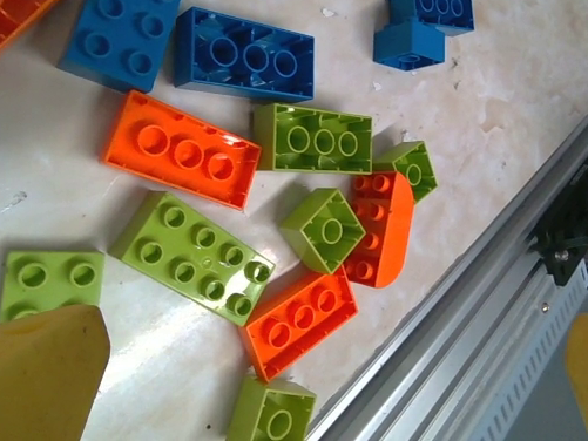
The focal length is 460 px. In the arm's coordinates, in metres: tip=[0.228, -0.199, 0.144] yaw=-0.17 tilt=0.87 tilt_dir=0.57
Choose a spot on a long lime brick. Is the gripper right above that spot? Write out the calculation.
Long lime brick: pixel (195, 257)
Spot straight below the gripper: (146, 270)
Error right in the image ≈ 0.020 m
Error up in the image ≈ 0.004 m
Image right, in the arm's axes = (cos(yaw), sin(yaw)) = (cos(-0.17), sin(-0.17)) = (0.986, -0.169)
Image up, in the arm's axes = (-sin(yaw), cos(yaw)) = (0.169, 0.986)
Move = error right × image right + error up × image up = 0.020 × (0.986, -0.169) + 0.004 × (0.169, 0.986) = (0.020, 0.001) m
New position = tip + move = (0.228, -0.199) + (0.020, 0.001) = (0.248, -0.198) m
Distance to move = √(0.020² + 0.001²) = 0.02002 m
Lined up (within 0.02 m)? 0.02002 ≥ 0.02, so no
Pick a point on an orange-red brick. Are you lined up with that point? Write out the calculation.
Orange-red brick: pixel (183, 149)
Spot straight below the gripper: (146, 270)
Error right in the image ≈ 0.017 m
Error up in the image ≈ 0.050 m
Image right, in the arm's axes = (cos(yaw), sin(yaw)) = (cos(-0.17), sin(-0.17)) = (0.986, -0.169)
Image up, in the arm's axes = (-sin(yaw), cos(yaw)) = (0.169, 0.986)
Move = error right × image right + error up × image up = 0.017 × (0.986, -0.169) + 0.050 × (0.169, 0.986) = (0.025, 0.046) m
New position = tip + move = (0.228, -0.199) + (0.025, 0.046) = (0.253, -0.153) m
Distance to move = √(0.025² + 0.046²) = 0.052 m
Lined up (within 0.02 m)? 0.052 ≥ 0.02, so no
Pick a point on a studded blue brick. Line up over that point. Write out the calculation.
Studded blue brick: pixel (130, 2)
Spot straight below the gripper: (146, 270)
Error right in the image ≈ -0.012 m
Error up in the image ≈ 0.104 m
Image right, in the arm's axes = (cos(yaw), sin(yaw)) = (cos(-0.17), sin(-0.17)) = (0.986, -0.169)
Image up, in the arm's axes = (-sin(yaw), cos(yaw)) = (0.169, 0.986)
Move = error right × image right + error up × image up = -0.012 × (0.986, -0.169) + 0.104 × (0.169, 0.986) = (0.006, 0.105) m
New position = tip + move = (0.228, -0.199) + (0.006, 0.105) = (0.234, -0.094) m
Distance to move = √(0.006² + 0.105²) = 0.105 m
Lined up before the move (within 0.02 m)? 0.105 ≥ 0.02, so no
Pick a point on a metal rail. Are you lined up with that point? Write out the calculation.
Metal rail: pixel (494, 278)
Spot straight below the gripper: (146, 270)
Error right in the image ≈ 0.284 m
Error up in the image ≈ -0.033 m
Image right, in the arm's axes = (cos(yaw), sin(yaw)) = (cos(-0.17), sin(-0.17)) = (0.986, -0.169)
Image up, in the arm's axes = (-sin(yaw), cos(yaw)) = (0.169, 0.986)
Move = error right × image right + error up × image up = 0.284 × (0.986, -0.169) + (-0.033) × (0.169, 0.986) = (0.274, -0.081) m
New position = tip + move = (0.228, -0.199) + (0.274, -0.081) = (0.502, -0.280) m
Distance to move = √(0.274² + (-0.081)²) = 0.286 m
Lined up (within 0.02 m)? 0.286 ≥ 0.02, so no
